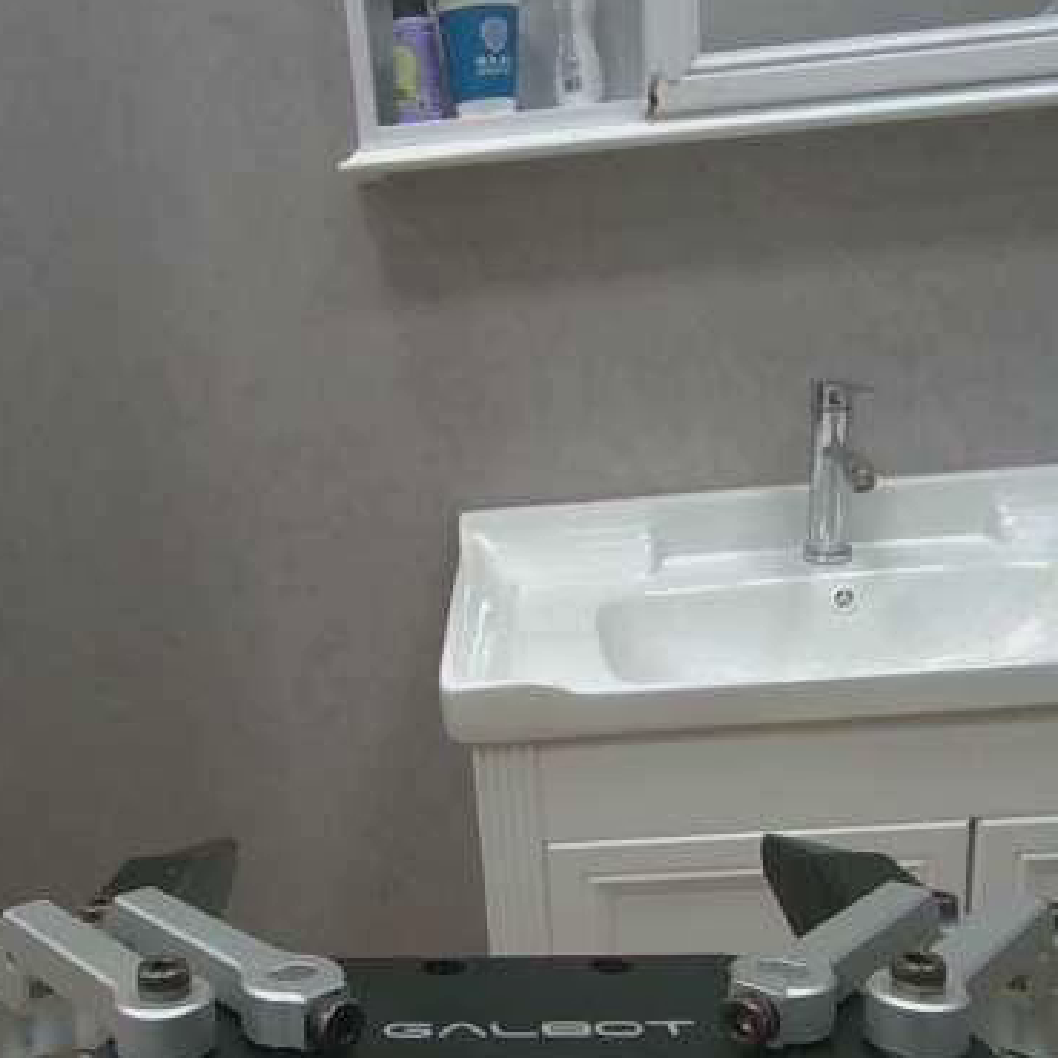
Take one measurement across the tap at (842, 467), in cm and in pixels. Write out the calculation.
Real span ~ 19.7 cm
Endpoints: (837, 564), (847, 381)
Span in pixels = sqrt((847 - 837)**2 + (564 - 381)**2) = 183 px
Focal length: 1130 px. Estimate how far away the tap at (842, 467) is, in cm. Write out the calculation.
Depth = focal length * real span / span in pixels = 1130 * 19.7 / 183 = 121.6 cm
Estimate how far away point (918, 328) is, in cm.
121.4
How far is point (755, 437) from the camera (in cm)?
125.9
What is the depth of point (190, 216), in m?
1.22
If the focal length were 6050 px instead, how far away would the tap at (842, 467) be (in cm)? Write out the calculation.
Depth = focal length * real span / span in pixels = 6050 * 19.7 / 183 = 651.3 cm
